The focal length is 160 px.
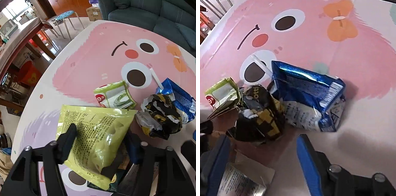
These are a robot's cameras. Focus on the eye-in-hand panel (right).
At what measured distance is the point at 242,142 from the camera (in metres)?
0.205

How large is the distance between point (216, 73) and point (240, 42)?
8.1cm

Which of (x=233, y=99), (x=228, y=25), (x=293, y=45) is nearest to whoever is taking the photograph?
(x=233, y=99)

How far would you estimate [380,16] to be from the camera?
0.735ft

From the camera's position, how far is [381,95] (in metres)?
0.179

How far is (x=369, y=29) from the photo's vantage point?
0.723 ft

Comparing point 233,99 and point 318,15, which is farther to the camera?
point 318,15

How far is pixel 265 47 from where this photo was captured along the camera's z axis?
10.53 inches

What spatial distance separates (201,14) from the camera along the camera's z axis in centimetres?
167.7

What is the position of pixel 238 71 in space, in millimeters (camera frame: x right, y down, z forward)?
(-104, -47, 264)

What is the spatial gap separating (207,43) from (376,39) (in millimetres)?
376

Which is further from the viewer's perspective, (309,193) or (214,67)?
(214,67)

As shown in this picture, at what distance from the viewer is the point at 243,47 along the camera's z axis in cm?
28.7

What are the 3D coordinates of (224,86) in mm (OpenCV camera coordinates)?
(-112, -18, 227)

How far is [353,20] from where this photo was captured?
0.774 feet

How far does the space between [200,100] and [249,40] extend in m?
0.152

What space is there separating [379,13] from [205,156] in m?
0.310

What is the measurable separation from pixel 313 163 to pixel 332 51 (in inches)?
6.93

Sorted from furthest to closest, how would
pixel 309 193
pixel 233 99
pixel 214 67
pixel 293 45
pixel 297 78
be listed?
1. pixel 214 67
2. pixel 293 45
3. pixel 233 99
4. pixel 297 78
5. pixel 309 193

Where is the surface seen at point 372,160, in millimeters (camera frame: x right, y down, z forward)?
(85, 67, 153)

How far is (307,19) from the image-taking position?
0.267 m

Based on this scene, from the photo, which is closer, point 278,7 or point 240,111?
point 240,111

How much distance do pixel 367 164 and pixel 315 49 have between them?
17.1cm
